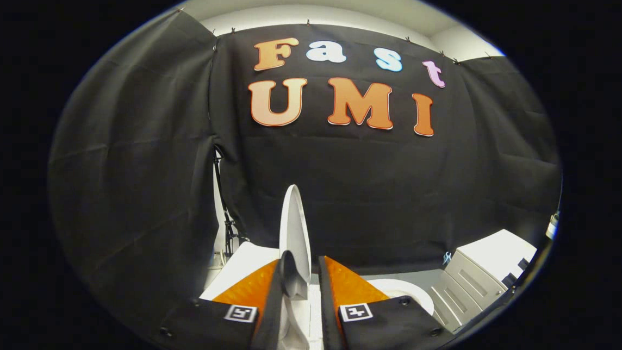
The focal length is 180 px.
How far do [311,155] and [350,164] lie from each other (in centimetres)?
24.4

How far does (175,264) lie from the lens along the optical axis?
63.9 cm

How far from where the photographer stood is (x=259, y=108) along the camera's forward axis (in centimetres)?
95.7

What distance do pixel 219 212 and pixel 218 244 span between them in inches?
18.07

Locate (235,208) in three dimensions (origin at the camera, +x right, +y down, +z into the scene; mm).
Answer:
(-553, 277, 1182)

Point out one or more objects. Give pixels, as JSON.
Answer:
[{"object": "white toilet lid", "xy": [294, 231]}]

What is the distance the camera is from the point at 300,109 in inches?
37.60

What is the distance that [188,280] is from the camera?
2.361ft

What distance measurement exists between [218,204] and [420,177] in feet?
4.829

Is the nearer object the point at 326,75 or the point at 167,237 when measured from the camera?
the point at 167,237

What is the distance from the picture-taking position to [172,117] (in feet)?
2.043

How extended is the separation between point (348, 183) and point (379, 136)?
38.8 cm

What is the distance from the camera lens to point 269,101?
0.945 metres

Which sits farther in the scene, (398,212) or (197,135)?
(398,212)

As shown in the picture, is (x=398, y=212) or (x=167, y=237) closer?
(x=167, y=237)

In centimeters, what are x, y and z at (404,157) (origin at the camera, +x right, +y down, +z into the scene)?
(60.5, -13.9, 101.2)

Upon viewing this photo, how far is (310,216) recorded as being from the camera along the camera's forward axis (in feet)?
3.760

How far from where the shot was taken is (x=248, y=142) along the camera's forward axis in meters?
1.030
